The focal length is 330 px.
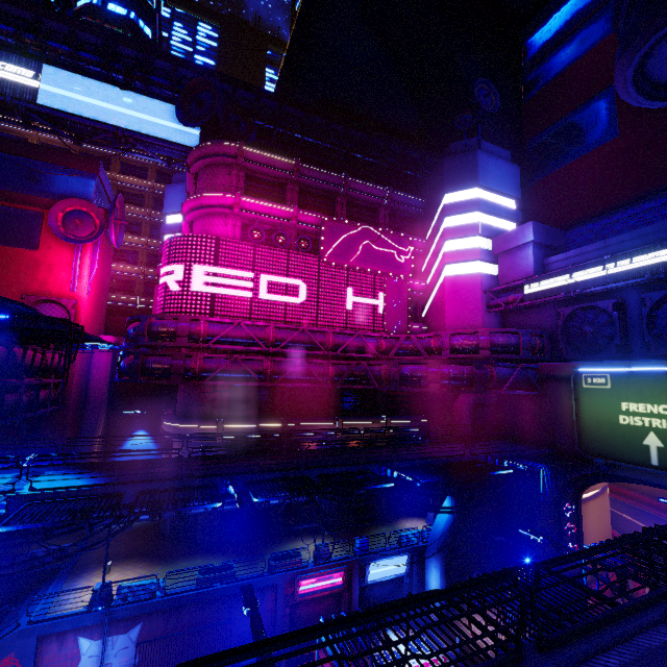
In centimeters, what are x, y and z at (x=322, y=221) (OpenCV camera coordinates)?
(-99, -1011, 3011)

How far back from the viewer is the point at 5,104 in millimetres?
28953

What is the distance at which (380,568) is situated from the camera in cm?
2384

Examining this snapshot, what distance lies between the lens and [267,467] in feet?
54.3

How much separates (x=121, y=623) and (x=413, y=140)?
8077cm

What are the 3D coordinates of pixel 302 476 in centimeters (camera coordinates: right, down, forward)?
(-145, 678, 1577)

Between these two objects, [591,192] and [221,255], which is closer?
[221,255]

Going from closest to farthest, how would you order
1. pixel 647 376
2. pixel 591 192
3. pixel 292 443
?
pixel 292 443 < pixel 647 376 < pixel 591 192

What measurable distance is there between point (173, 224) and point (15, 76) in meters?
16.6

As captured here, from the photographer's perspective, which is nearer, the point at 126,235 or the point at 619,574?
the point at 619,574

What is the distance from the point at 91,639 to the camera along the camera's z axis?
683 inches

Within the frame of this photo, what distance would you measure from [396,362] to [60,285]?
97.7ft

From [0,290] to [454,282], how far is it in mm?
39788

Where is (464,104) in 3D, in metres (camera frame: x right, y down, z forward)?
(16.35, -28.60, 41.69)

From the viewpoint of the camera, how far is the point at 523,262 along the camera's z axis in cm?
2903

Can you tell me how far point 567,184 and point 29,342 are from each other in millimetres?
46331

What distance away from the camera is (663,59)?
1692cm

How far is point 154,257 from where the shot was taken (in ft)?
172

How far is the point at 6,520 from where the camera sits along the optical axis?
1026 centimetres

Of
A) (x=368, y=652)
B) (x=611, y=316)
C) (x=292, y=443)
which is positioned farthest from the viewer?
(x=611, y=316)

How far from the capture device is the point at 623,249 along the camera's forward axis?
2364 cm

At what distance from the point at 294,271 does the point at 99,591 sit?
943 inches

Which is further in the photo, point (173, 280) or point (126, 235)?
point (126, 235)
